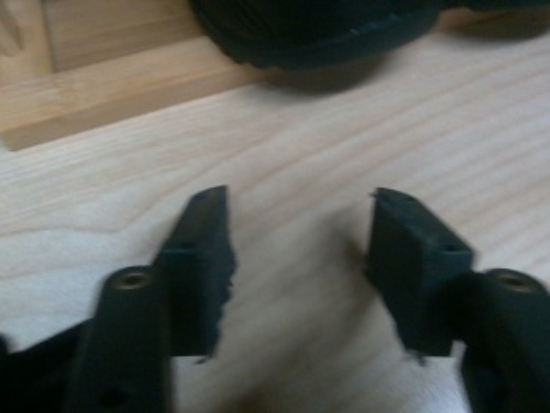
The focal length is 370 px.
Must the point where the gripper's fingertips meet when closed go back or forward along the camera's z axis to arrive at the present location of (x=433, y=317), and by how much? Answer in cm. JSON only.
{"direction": "back", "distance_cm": 4.2}

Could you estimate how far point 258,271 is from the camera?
0.11 meters

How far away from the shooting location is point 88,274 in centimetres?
10.5

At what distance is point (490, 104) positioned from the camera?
0.14 m

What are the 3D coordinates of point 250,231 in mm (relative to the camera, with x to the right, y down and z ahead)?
(-8, 8, 113)

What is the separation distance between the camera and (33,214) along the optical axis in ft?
0.37

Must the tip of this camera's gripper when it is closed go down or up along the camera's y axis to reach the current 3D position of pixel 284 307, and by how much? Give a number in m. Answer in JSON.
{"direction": "down", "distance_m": 0.020}

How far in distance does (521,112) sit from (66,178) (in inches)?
6.44

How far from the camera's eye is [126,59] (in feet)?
0.44

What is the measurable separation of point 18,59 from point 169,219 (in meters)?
0.09

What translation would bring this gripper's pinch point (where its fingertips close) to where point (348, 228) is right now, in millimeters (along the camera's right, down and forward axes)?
(15, -1, 1)

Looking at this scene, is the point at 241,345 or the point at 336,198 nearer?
the point at 241,345

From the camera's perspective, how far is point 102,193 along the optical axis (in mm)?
118

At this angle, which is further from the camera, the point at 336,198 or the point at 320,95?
the point at 320,95

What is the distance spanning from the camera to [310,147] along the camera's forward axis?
0.13 metres

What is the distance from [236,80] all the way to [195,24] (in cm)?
3.7

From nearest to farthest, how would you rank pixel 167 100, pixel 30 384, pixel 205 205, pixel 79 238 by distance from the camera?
pixel 30 384
pixel 205 205
pixel 79 238
pixel 167 100

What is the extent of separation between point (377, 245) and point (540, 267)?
5.9cm

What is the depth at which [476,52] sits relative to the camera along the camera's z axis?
15.6cm

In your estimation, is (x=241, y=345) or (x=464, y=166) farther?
(x=464, y=166)

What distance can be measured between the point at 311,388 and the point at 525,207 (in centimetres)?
8.8

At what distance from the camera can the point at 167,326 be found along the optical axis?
0.06 meters

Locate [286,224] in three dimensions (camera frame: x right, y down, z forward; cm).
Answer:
(0.3, 0.6, 11.4)

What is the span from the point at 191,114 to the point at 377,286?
8.7cm

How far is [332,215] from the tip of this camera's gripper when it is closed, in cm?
1.2

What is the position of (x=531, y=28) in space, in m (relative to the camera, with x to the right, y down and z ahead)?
(0.113, -0.078, 0.165)

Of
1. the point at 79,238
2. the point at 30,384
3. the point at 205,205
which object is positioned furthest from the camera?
the point at 79,238
